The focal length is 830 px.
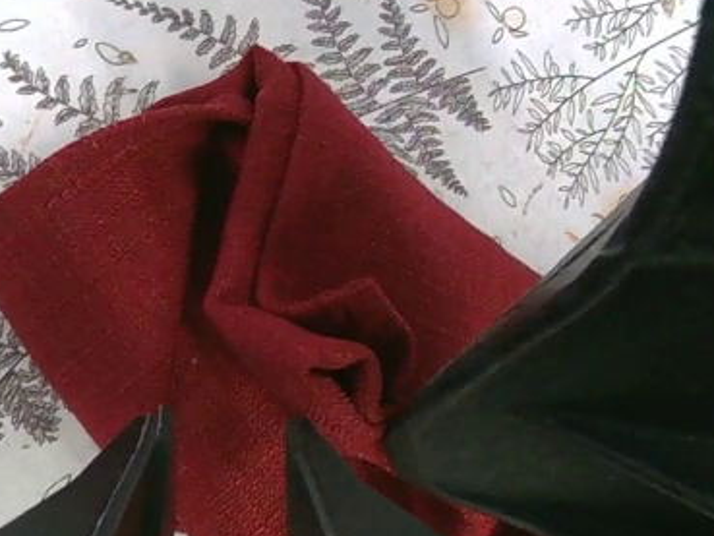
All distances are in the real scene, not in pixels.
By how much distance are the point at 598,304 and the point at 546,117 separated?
13.7 cm

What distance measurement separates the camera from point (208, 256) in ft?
0.541

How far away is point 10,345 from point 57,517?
8.8 cm

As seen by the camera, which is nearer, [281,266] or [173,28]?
[281,266]

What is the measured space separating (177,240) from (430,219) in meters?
0.052

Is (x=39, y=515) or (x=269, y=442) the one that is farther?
(x=269, y=442)

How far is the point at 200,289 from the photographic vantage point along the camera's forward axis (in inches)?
6.43

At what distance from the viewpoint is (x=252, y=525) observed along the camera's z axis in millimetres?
165

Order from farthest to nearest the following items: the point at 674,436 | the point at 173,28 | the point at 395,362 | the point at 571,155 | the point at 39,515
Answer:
the point at 571,155
the point at 173,28
the point at 395,362
the point at 674,436
the point at 39,515

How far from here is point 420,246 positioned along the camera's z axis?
17.1 centimetres

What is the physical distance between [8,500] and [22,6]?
0.353 ft

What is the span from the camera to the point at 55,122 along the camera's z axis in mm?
178

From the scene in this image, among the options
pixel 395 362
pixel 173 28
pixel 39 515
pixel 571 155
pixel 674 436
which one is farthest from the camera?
pixel 571 155

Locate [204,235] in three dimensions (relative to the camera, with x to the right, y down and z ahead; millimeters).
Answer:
(-31, -7, 165)

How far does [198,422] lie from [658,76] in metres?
0.166

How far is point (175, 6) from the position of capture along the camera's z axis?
194 millimetres

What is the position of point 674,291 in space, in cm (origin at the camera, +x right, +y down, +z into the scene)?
(3.4, 0.3, 9.6)

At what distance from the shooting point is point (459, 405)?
0.133 meters

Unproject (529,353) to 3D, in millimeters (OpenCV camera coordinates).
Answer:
(23, 12, 117)

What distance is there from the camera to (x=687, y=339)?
0.101 meters

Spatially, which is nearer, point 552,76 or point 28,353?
point 28,353

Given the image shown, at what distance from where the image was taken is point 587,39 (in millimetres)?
241

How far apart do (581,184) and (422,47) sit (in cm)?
5.6
